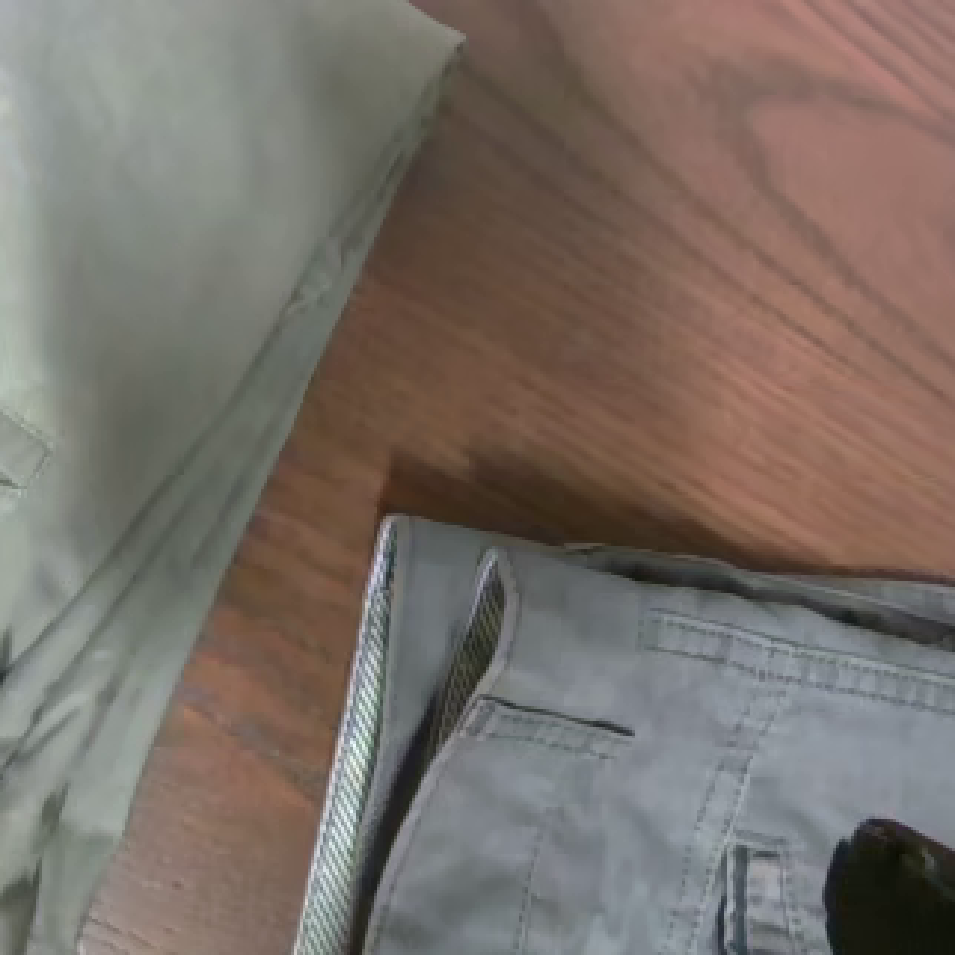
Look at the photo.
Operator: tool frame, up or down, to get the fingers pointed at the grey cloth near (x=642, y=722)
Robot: down
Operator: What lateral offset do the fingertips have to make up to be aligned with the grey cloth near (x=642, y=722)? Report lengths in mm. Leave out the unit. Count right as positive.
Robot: 73
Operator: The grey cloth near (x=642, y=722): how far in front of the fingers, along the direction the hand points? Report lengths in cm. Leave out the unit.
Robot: 15
